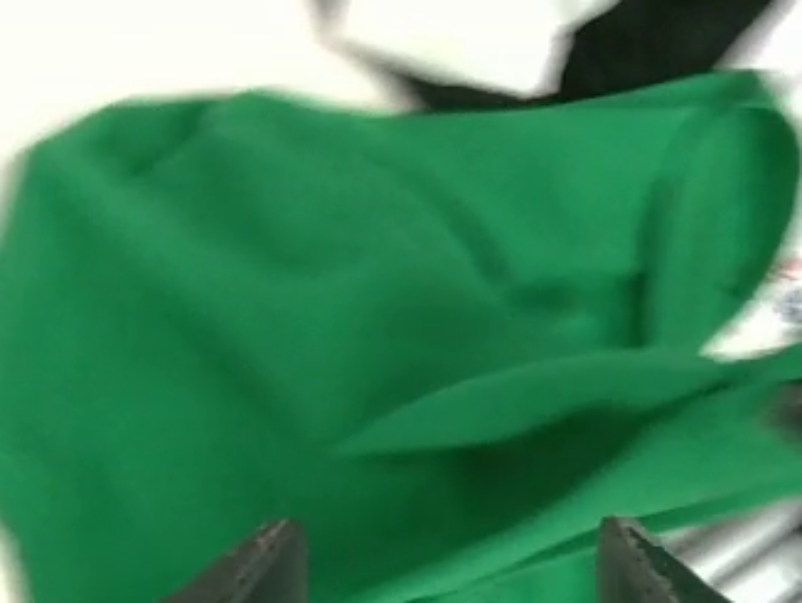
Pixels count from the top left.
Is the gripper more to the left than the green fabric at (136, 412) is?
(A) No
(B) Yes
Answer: A
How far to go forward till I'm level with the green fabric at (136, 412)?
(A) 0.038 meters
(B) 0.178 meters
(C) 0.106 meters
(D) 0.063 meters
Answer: C
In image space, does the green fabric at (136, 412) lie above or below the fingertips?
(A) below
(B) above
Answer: B
